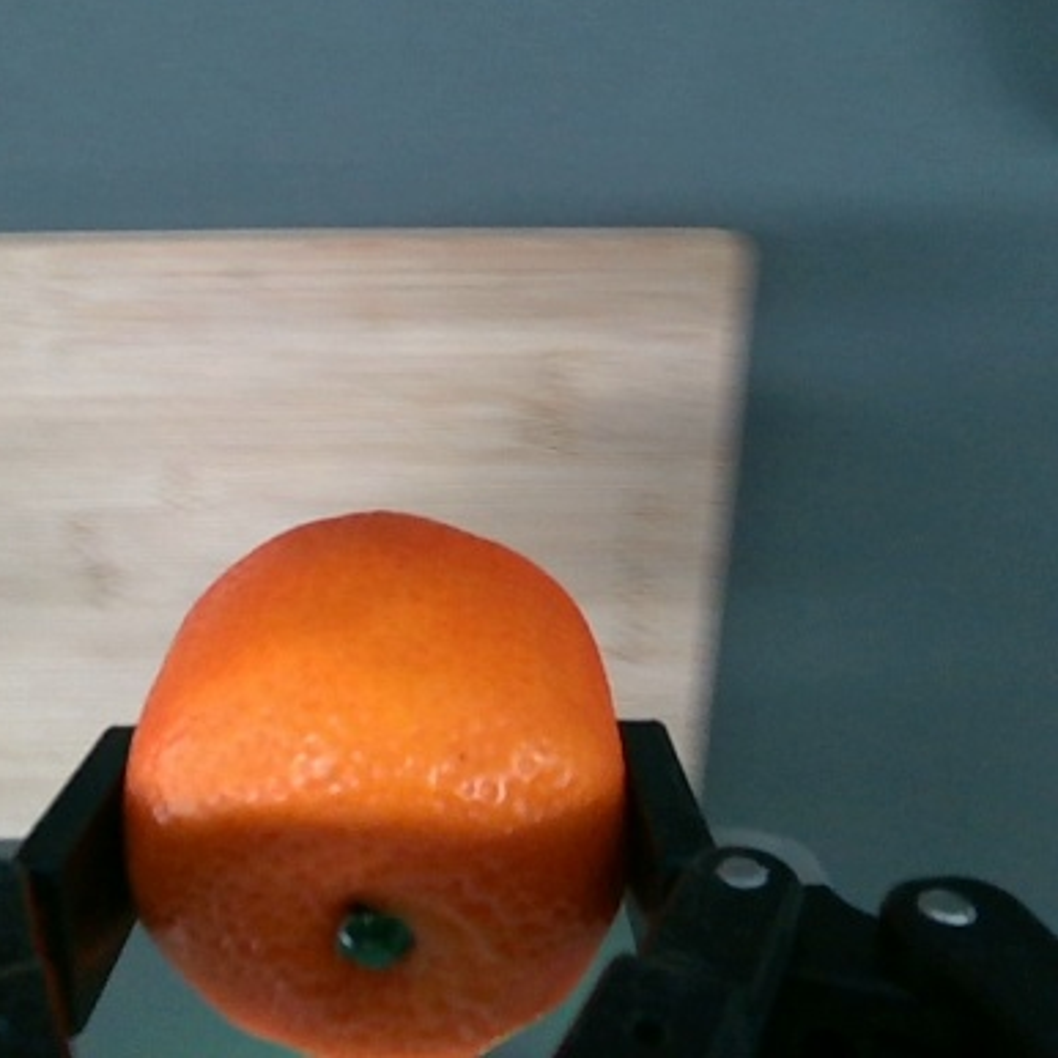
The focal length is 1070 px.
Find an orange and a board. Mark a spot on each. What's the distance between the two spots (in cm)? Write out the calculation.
Orange: pixel (376, 771), depth ≈ 12.2 cm
Board: pixel (4, 442), depth ≈ 34.6 cm
Offset in the image plane ≈ 14.2 cm
Depth offset = 34.6 - 12.2 = 22.4 cm
Total distance = √(offset in the image plane² + depth offset²) = √(14.2² + 22.4²) = 26.5 cm
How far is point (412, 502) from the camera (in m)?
0.354
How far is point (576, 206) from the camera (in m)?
0.330
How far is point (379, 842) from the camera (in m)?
0.122
